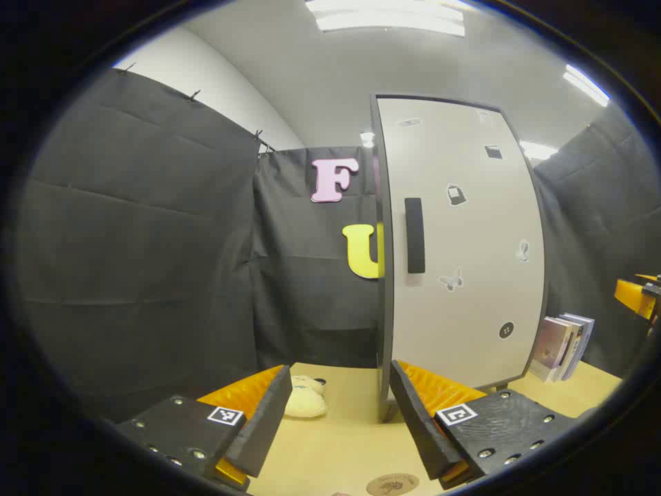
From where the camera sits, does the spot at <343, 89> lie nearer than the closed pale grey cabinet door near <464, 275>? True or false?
False.

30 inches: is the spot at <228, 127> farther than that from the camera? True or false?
True.

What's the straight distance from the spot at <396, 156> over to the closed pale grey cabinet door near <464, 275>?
31.5 centimeters.

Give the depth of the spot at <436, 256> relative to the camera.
38.5 centimeters.

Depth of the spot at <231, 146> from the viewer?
111.5 centimeters.

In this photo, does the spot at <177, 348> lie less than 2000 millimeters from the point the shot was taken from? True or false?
True.

